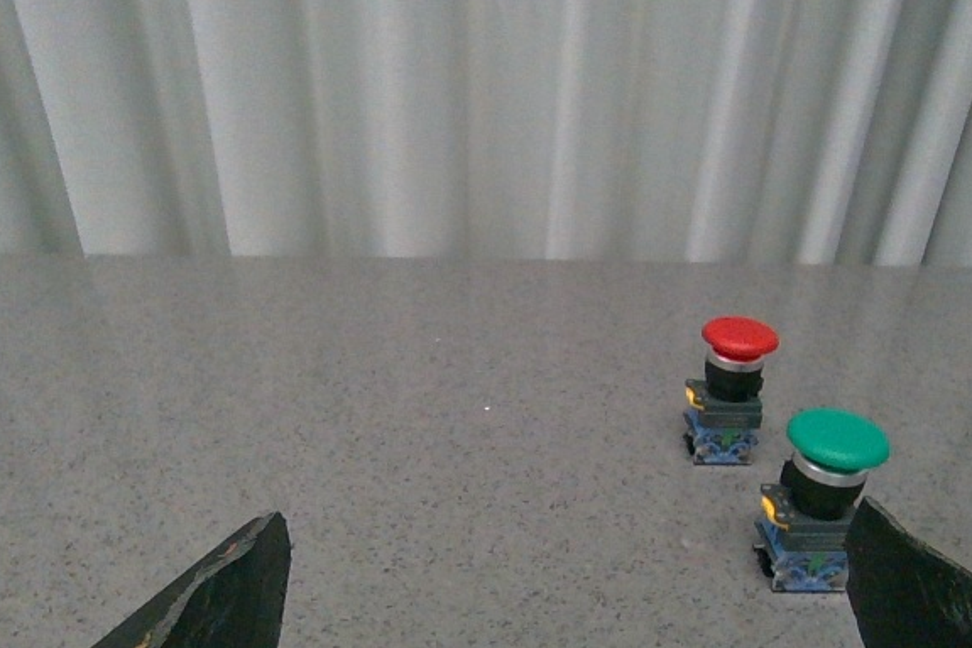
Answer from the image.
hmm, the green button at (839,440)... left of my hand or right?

right

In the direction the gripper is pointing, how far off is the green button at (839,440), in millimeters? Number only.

140

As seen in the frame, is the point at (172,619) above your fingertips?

no

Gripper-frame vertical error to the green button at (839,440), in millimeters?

down by 81

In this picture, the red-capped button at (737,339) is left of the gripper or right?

right

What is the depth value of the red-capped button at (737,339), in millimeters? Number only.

341

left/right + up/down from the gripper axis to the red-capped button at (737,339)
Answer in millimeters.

right by 114, down by 80

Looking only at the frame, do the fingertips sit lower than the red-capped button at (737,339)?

yes

